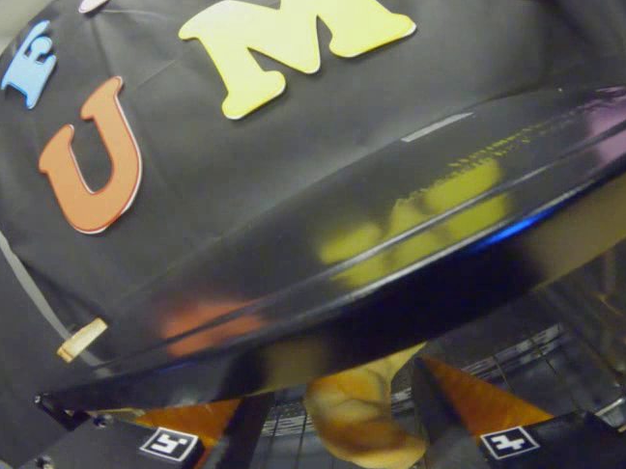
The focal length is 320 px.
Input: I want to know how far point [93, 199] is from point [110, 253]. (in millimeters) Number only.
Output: 129
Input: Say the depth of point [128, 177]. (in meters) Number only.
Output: 0.487
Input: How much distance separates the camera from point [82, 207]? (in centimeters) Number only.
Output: 51.1
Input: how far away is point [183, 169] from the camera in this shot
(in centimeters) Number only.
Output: 47.8
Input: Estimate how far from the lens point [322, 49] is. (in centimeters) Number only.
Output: 41.2
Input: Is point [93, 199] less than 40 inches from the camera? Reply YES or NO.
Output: YES.
